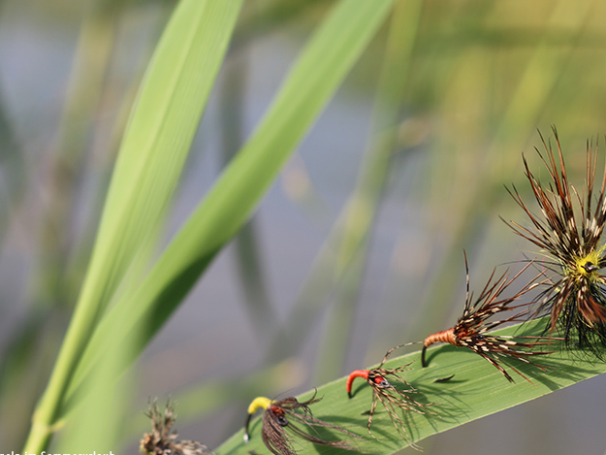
Question: Range to the tenkara fly at (589,246)? In centimetres, please. A rough figure will do.
Answer: 9 cm

Question: Does the gap between the lens and point (498,376) exceed 5 cm? Yes or no?
Answer: Yes

Question: How far is point (304,419) from me, looking through this camera? In centimetres, please. A rough figure will do.
Answer: 9 cm

